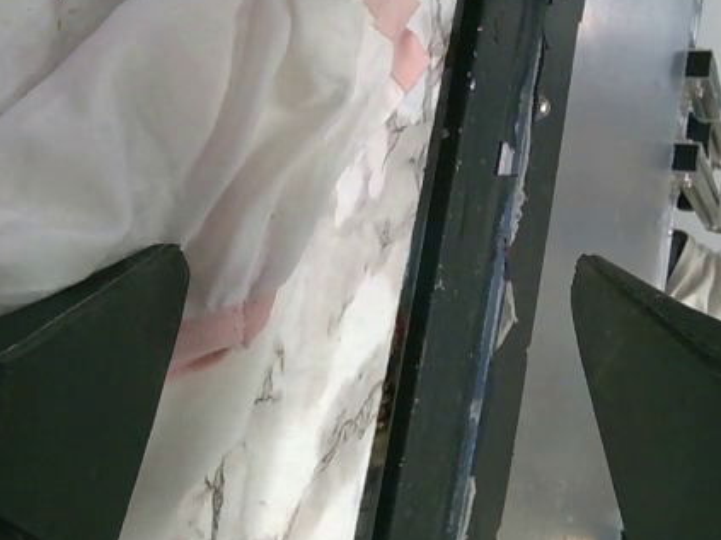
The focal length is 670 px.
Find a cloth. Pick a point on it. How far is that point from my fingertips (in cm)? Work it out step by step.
Where the fingertips would meet: at (371, 273), depth: about 14.9 cm
Cloth: at (203, 125), depth: about 14.1 cm
Ahead = object depth - fingertip depth = 14.1 - 14.9 = -0.8 cm
Right of the fingertips: about -3.5 cm
Down from the fingertips: about -3.2 cm
Distance = sqrt(ahead^2 + right^2 + down^2) = sqrt((-0.8)^2 + (-3.5)^2 + (-3.2)^2) = 4.8 cm
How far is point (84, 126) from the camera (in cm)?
11.9
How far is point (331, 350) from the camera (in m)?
0.220
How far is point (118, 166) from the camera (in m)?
0.123
